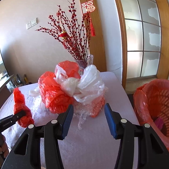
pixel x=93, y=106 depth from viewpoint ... 7.7 inches
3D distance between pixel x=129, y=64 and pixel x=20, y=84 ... 68.8 inches
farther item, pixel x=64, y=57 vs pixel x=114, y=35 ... Pixel x=64, y=57
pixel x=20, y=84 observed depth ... 39.0 inches
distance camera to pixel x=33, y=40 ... 29.0 inches
